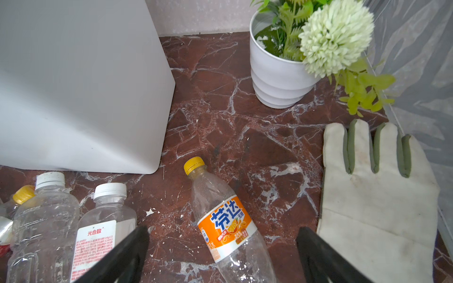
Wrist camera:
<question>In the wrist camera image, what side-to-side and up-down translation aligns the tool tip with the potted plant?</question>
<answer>Correction is 92 millimetres to the right and 103 millimetres up.</answer>
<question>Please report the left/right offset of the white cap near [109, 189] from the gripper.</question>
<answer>Just about 156 millimetres to the left.</answer>
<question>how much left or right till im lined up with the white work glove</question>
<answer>Approximately 210 millimetres to the right.</answer>
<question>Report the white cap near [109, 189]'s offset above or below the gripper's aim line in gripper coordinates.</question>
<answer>The gripper's vertical error to the white cap near [109, 189], expressed in its own frame, is 70 millimetres down.</answer>
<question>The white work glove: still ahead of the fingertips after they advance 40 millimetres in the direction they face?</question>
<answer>yes</answer>
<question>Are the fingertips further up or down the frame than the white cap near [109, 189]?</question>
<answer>In the frame, the fingertips appear further down.</answer>
